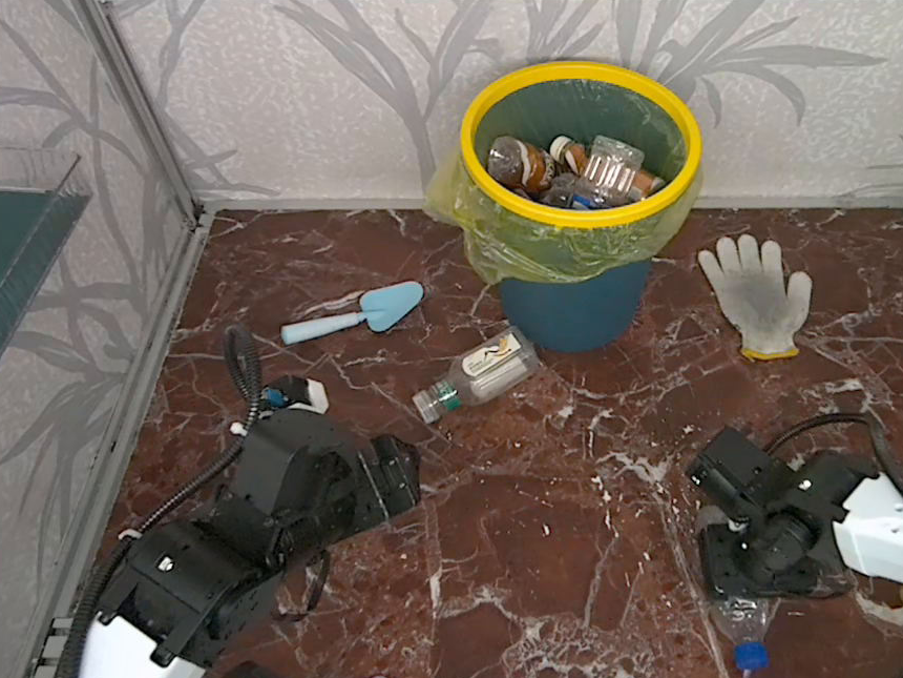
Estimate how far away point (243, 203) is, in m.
1.27
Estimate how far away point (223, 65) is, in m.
1.08
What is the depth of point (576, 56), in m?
1.08
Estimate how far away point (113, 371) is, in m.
1.07
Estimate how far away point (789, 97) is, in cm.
114.5
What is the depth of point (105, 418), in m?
1.05
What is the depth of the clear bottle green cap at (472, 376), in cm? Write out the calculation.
Physical span: about 17.1 cm
Edge pixels: (420, 421), (523, 332)
Apparent span = sqrt((523 - 420)^2 + (421 - 332)^2) = 136 px
Focal length: about 770 px
Distance from the camera = focal length * physical span / apparent span = 770 * 17.1 / 136 = 96.8 cm
